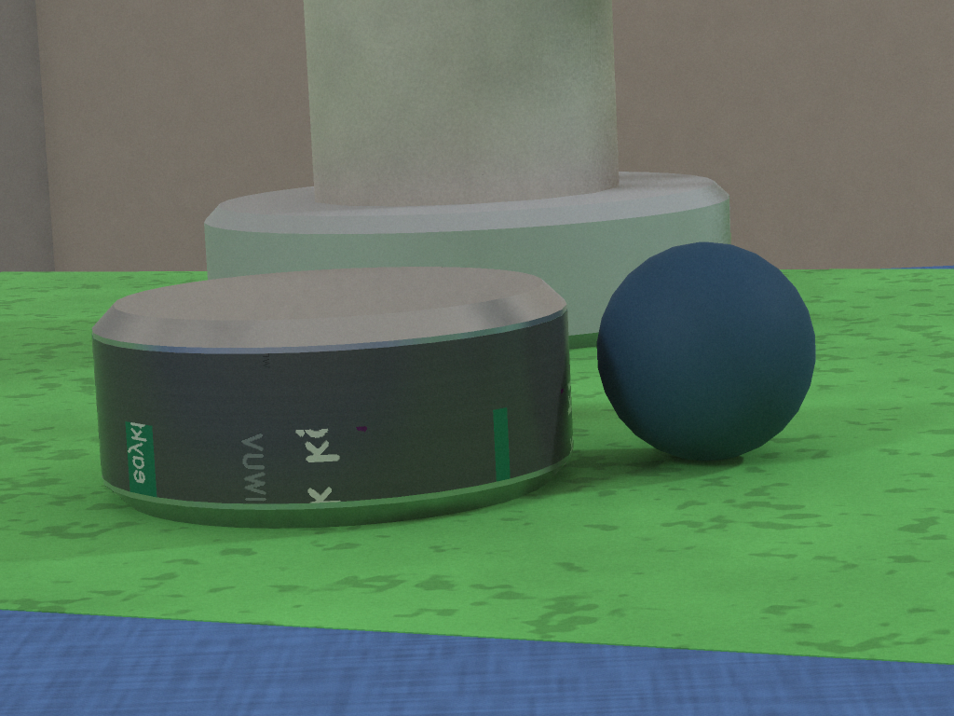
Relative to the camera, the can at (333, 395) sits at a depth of 16in.
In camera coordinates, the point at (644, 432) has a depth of 18in.
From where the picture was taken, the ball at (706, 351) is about 17in away.
